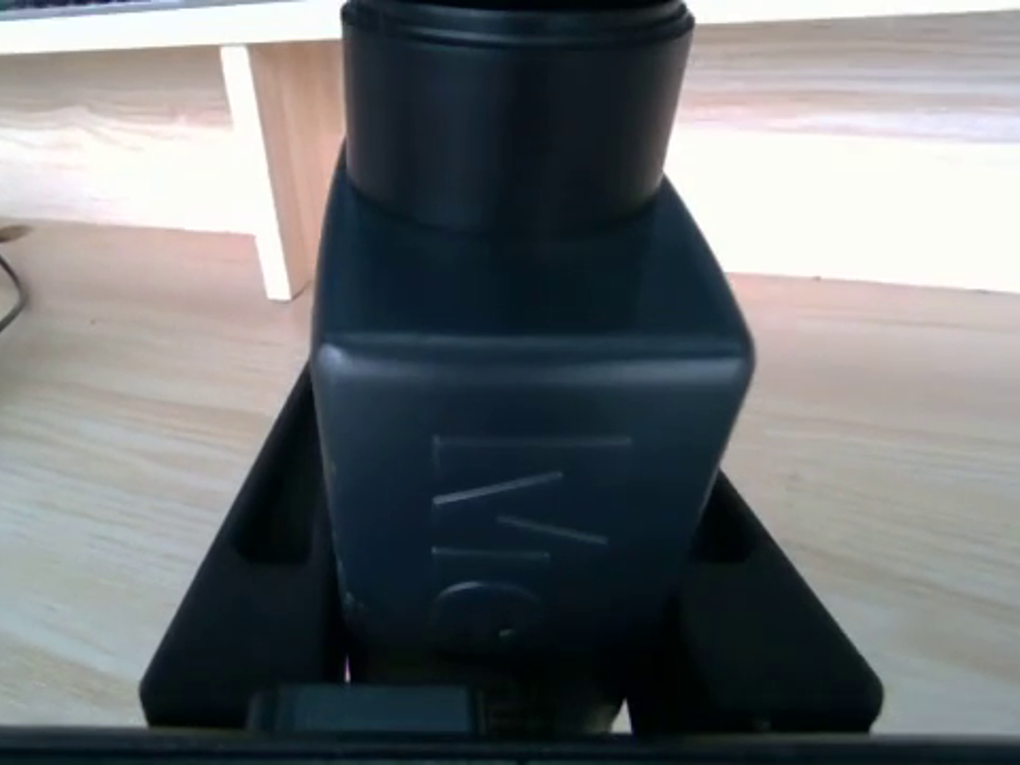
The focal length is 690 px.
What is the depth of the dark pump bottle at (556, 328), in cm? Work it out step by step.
Real size ≈ 3.6 cm
Edges: (315, 328), (744, 328)
Size in the image = 744 - 315 = 429 px
Depth = focal length · real size / size in the image = 690 · 3.6 / 429 = 5.8 cm
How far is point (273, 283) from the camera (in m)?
0.47
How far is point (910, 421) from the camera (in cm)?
30.5
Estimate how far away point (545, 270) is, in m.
0.06
